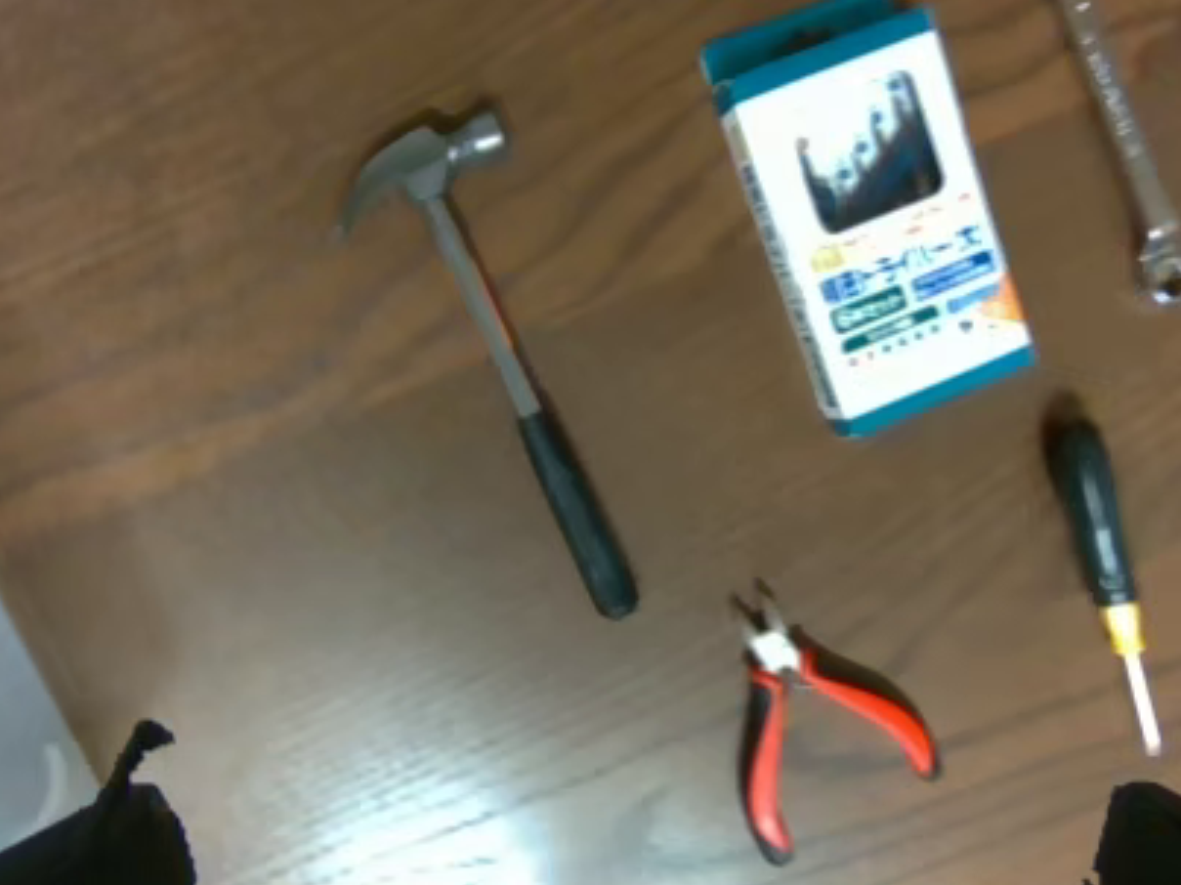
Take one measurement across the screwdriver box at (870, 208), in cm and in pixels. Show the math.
Real span: about 7.9 cm
Opposite edges: (765, 244), (976, 173)
Span in pixels = sqrt((976 - 765)^2 + (244 - 173)^2) = 223 px
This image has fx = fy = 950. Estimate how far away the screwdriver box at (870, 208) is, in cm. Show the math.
Depth = focal length * real span / span in pixels = 950 * 7.9 / 223 = 33.7 cm
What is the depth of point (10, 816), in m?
0.282
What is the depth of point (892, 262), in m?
0.334
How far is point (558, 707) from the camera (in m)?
0.365
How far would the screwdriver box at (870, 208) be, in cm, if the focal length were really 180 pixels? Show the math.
Depth = focal length * real span / span in pixels = 180 * 7.9 / 223 = 6.4 cm
